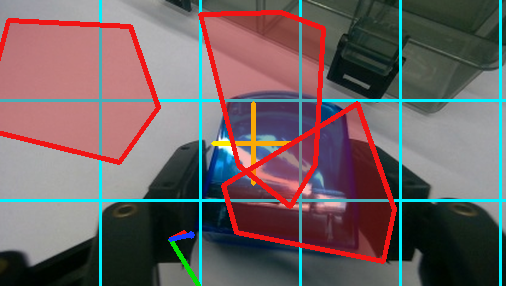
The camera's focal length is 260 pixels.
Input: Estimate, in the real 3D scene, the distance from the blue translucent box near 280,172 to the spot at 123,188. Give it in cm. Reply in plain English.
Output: I get 6.9 cm.
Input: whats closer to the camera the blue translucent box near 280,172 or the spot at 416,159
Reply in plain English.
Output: I'd say the blue translucent box near 280,172.
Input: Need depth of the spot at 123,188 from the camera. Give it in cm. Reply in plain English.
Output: I'd estimate 10.8 cm.
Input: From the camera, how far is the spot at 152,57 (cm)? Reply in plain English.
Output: Depth: 14.3 cm.
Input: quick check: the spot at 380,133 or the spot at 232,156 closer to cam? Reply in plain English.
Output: The nearer one is the spot at 232,156.
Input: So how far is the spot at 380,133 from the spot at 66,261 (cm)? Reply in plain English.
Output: 12.1 cm
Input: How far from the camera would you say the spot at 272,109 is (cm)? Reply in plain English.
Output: Approximately 9.0 cm.
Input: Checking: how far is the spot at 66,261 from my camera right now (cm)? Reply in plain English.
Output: Somewhere near 6.2 cm.
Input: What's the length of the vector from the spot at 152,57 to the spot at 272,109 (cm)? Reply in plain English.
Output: I'd say 8.8 cm.
